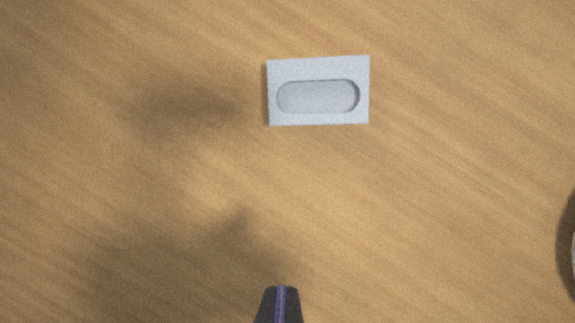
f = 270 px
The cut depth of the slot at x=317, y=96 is 7 millimeters.
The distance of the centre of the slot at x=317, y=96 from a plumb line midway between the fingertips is 74 millimeters.
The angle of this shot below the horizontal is 78°.
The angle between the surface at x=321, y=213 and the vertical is 90°.
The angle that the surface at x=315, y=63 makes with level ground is 0°.
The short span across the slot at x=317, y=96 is 20 millimeters.
